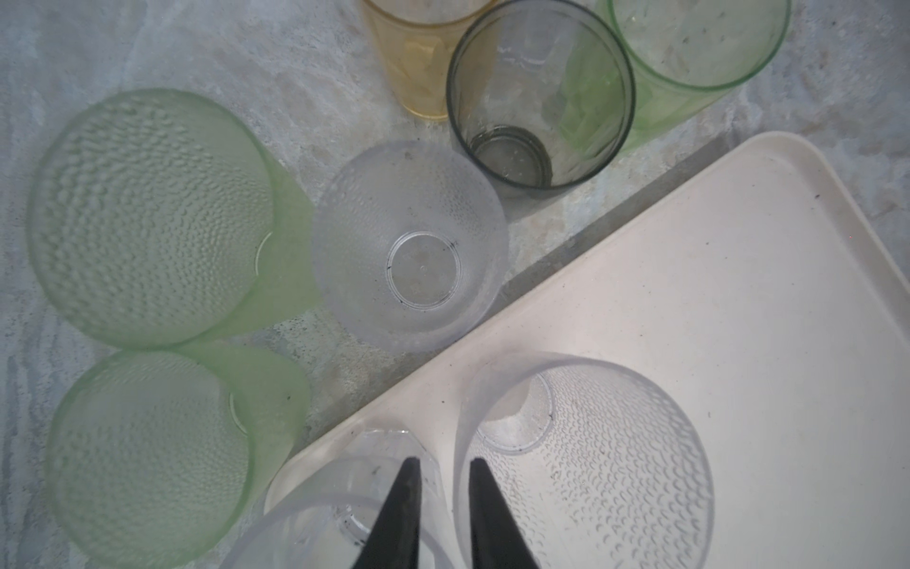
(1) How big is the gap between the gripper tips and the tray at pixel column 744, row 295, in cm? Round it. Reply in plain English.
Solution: The gap is 22cm.
